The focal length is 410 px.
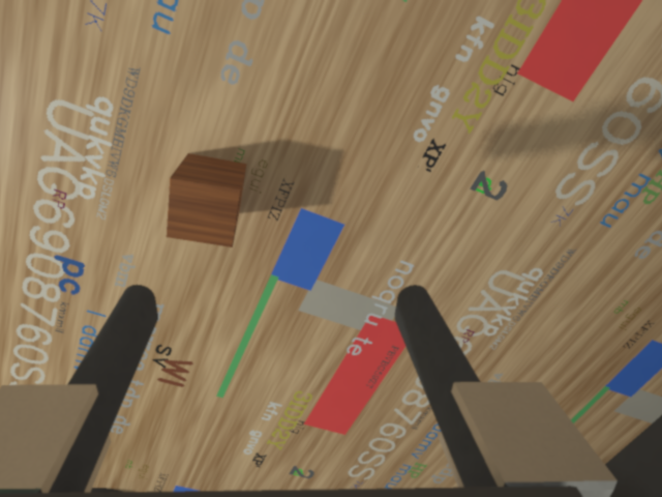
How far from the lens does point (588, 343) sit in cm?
34.3

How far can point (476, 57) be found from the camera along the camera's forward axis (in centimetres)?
23.2

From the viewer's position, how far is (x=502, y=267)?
0.300m

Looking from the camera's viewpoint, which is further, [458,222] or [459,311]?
[459,311]

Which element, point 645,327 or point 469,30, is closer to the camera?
point 469,30

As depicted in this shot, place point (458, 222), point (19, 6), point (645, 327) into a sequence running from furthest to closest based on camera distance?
1. point (645, 327)
2. point (458, 222)
3. point (19, 6)

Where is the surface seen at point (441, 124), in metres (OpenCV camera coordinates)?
(0.063, -0.072, 0.247)

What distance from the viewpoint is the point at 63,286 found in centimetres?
26.3

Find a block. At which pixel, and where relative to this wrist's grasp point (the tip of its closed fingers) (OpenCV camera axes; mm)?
[205,200], offset (-46, -43, 68)

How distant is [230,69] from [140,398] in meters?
0.260

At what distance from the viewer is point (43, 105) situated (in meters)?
0.211

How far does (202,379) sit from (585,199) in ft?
0.986

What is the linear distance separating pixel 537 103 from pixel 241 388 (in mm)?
285

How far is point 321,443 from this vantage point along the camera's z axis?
0.365 meters

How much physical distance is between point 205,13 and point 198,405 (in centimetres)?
28.3

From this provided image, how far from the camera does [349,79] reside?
0.228 meters

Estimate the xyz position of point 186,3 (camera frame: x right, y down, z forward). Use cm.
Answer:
(-7.3, -12.4, 20.0)

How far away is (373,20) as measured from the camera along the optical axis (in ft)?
0.711
